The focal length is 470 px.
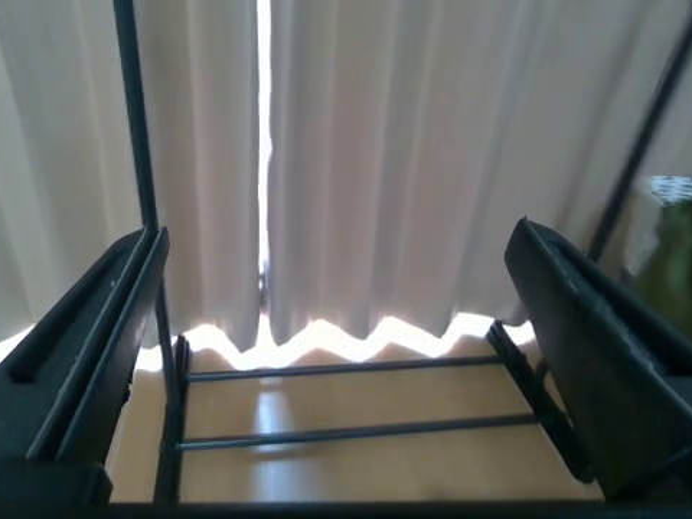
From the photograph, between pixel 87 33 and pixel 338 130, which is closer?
pixel 87 33

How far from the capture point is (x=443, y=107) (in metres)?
0.85

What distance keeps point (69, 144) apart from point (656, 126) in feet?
3.02

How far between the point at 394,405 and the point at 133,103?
74.4 centimetres

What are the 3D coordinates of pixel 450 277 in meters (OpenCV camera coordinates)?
(0.222, 0.038, 1.041)

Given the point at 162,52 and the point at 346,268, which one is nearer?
the point at 162,52

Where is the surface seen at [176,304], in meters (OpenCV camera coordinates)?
(-0.367, 0.098, 0.989)

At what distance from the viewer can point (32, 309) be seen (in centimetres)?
95.4

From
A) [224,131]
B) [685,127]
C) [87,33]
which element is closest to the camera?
[87,33]

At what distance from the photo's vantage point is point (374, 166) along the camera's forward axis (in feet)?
2.86

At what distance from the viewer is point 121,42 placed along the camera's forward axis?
0.52 m

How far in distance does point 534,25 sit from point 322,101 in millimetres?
363

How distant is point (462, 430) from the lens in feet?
3.13

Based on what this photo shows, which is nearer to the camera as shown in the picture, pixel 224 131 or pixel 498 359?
pixel 224 131

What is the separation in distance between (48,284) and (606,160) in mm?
1133

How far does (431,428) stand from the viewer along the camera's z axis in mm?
945

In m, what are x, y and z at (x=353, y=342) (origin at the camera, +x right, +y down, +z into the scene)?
(0.016, 0.190, 1.090)

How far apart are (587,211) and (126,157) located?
0.92 metres

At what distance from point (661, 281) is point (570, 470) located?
41.1 cm

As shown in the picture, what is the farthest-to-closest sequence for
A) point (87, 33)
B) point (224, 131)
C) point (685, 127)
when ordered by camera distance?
point (685, 127)
point (224, 131)
point (87, 33)

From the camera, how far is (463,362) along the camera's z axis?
109.3 centimetres

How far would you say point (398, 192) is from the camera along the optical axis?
36.65 inches

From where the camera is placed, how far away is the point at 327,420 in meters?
0.94
